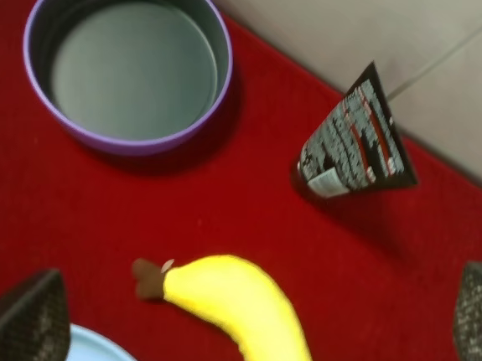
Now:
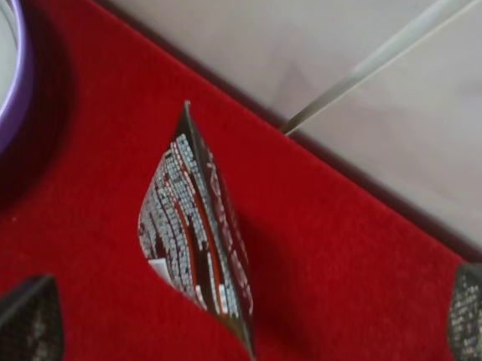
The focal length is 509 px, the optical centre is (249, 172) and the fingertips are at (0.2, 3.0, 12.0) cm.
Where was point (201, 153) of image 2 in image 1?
[378, 88]
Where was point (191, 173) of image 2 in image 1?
[370, 102]
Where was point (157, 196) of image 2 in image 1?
[334, 127]
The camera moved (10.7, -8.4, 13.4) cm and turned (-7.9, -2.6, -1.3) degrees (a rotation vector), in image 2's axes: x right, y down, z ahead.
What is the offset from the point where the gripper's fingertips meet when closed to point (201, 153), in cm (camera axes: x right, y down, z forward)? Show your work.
Same point in image 1: (378, 88)
Lens distortion: small
Corrected for the turn = (378, 88) rotated by (7.9, 2.6, 1.3) degrees = (410, 16)
Shift in x = 410 - 201 = 209 px
Pixels from centre = 410 - 249 = 161 px
Depth = (focal length * move right - pixels from centre * move ahead) / shift = (509 * 10.7 - 161 * 13.4) / 209 = (5446.3 - 2157.4) / 209 = 3288.9 / 209 = 15.7 cm
Right of the camera = (x - centre x) * depth / focal length = (201 - 249) * 15.7 / 509 = -1.5 cm
Down from the camera = (y - centre y) * depth / focal length = (153 - 172) * 15.7 / 509 = -0.6 cm
Offset = (right, down, depth) - fingertips = (-1.5, -0.6, 15.7) - (0.2, 3.0, 12.0) = (-1.7, -3.6, 3.7) cm
Would closing now pinch that exact spot? no
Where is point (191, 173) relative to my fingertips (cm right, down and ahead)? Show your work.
Same point in image 1: (370, 102)
Lens distortion: small
Corrected for the turn = (370, 102) rotated by (7.9, 2.6, 1.3) degrees = (401, 30)
Shift in x = 401 - 191 = 210 px
Pixels from centre = 401 - 249 = 152 px
Depth = (focal length * move right - pixels from centre * move ahead) / shift = (509 * 10.7 - 152 * 13.4) / 210 = (5446.3 - 2036.8) / 210 = 3409.5 / 210 = 16.2 cm
Right of the camera = (x - centre x) * depth / focal length = (191 - 249) * 16.2 / 509 = -1.8 cm
Down from the camera = (y - centre y) * depth / focal length = (173 - 172) * 16.2 / 509 = 0.0 cm
Offset = (right, down, depth) - fingertips = (-1.8, 0.0, 16.2) - (0.2, 3.0, 12.0) = (-2.0, -3.0, 4.2) cm
Would closing now pinch that exact spot? no
